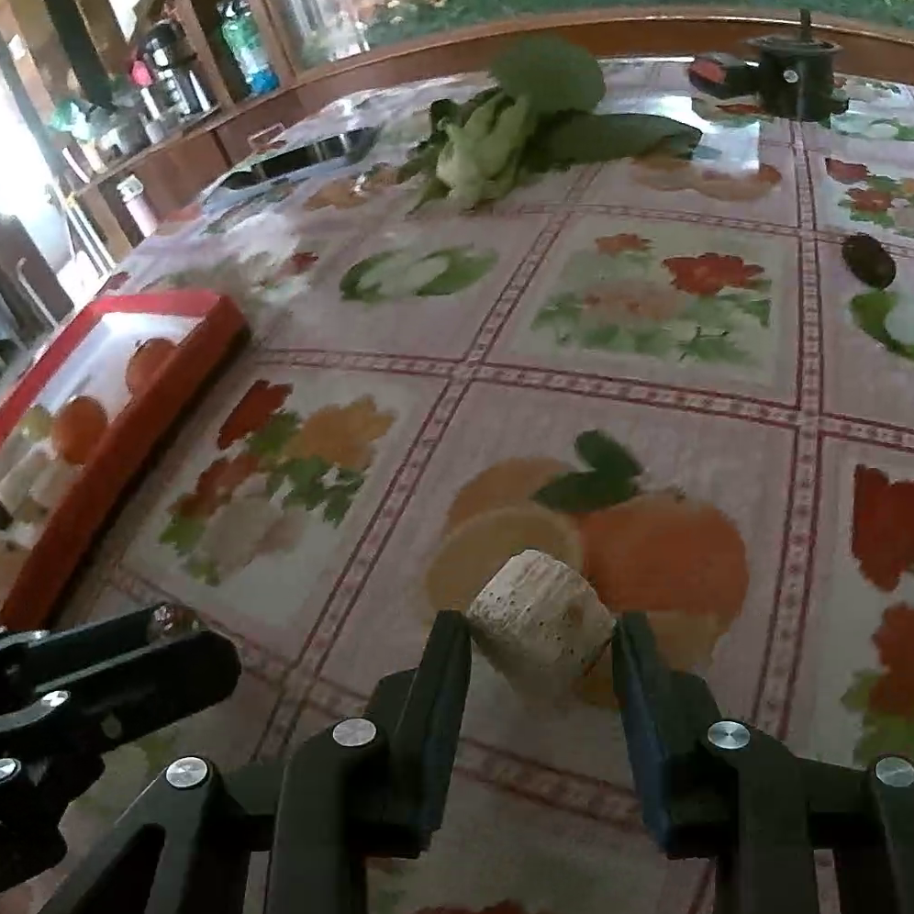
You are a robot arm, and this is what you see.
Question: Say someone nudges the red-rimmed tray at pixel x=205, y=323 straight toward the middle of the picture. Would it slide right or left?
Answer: Right.

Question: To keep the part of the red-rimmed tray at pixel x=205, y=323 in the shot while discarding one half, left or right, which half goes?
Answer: Right.

